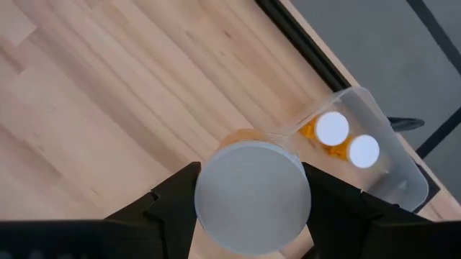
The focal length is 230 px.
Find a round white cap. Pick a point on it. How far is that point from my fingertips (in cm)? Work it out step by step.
Where the fingertips would meet: at (252, 170), depth ~ 10.9 cm
Round white cap: at (253, 191), depth ~ 8.7 cm
Ahead = object depth - fingertip depth = 8.7 - 10.9 = -2.2 cm
Right of the fingertips ~ -0.1 cm
Down from the fingertips ~ 0.4 cm
Straight-line distance = sqrt(ahead**2 + right**2 + down**2) = sqrt((-2.2)**2 + (-0.1)**2 + 0.4**2) = 2.2 cm
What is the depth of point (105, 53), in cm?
33.6
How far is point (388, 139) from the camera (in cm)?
31.1
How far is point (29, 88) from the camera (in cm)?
32.9
